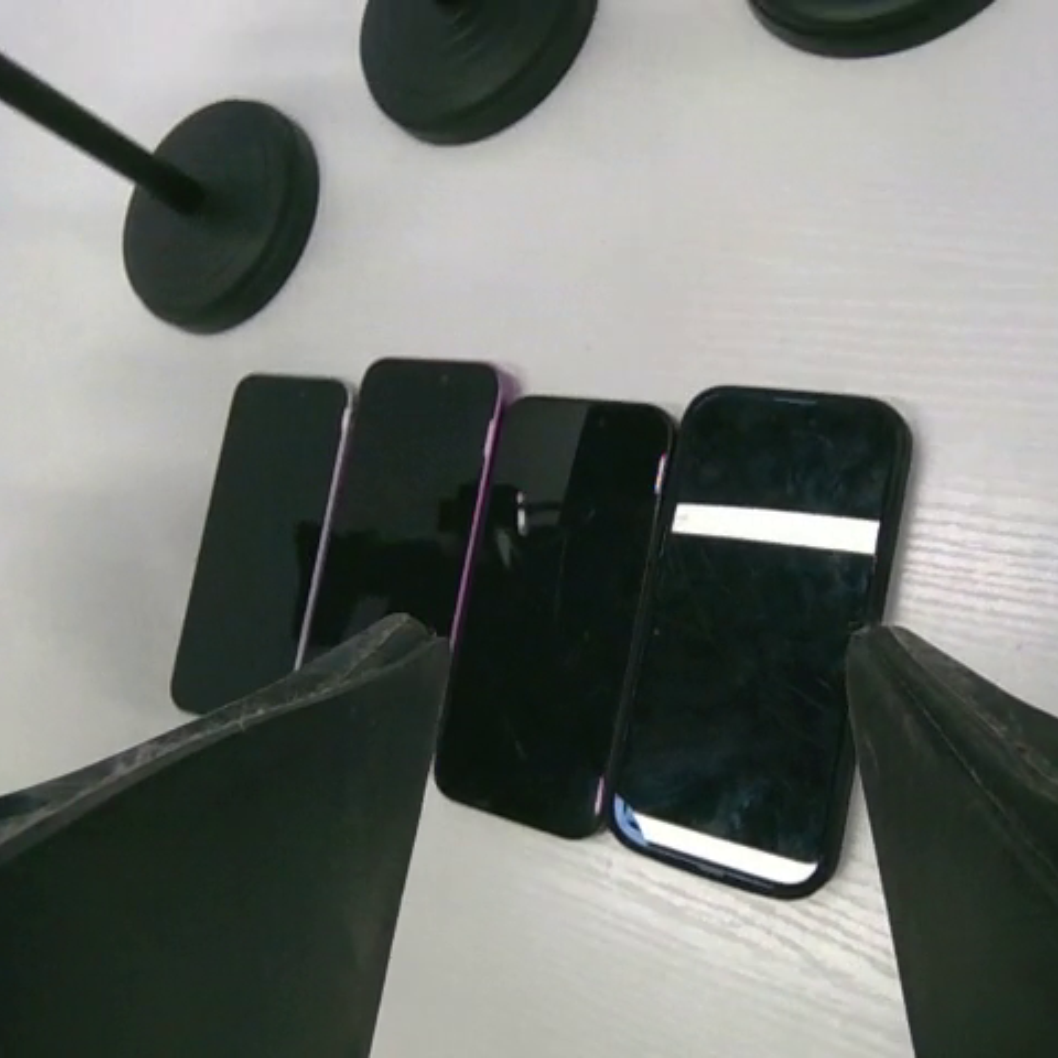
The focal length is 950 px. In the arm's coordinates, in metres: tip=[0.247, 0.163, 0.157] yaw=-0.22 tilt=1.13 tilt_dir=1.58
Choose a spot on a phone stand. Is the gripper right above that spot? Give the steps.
Phone stand: at (468, 60)
Going straight down, the gripper lands at: (869, 682)
Error right in the image ≈ -0.147 m
Error up in the image ≈ 0.247 m
Image right, in the arm's axes = (cos(yaw), sin(yaw)) = (cos(-0.22), sin(-0.22)) = (0.976, -0.218)
Image up, in the arm's axes = (-sin(yaw), cos(yaw)) = (0.218, 0.976)
Move = error right × image right + error up × image up = -0.147 × (0.976, -0.218) + 0.247 × (0.218, 0.976) = (-0.090, 0.273) m
New position = tip + move = (0.247, 0.163) + (-0.090, 0.273) = (0.157, 0.436) m
Length of the move = √((-0.090)² + 0.273²) = 0.287 m
Lined up (within 0.02 m)? 0.287 ≥ 0.02, so no
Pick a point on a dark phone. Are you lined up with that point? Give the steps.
Dark phone: at (402, 527)
Going straight down, the gripper lands at: (869, 682)
Error right in the image ≈ -0.172 m
Error up in the image ≈ 0.059 m
Image right, in the arm's axes = (cos(yaw), sin(yaw)) = (cos(-0.22), sin(-0.22)) = (0.976, -0.218)
Image up, in the arm's axes = (-sin(yaw), cos(yaw)) = (0.218, 0.976)
Move = error right × image right + error up × image up = -0.172 × (0.976, -0.218) + 0.059 × (0.218, 0.976) = (-0.155, 0.095) m
New position = tip + move = (0.247, 0.163) + (-0.155, 0.095) = (0.092, 0.258) m
Length of the move = √((-0.155)² + 0.095²) = 0.182 m
Lined up (within 0.02 m)? 0.182 ≥ 0.02, so no
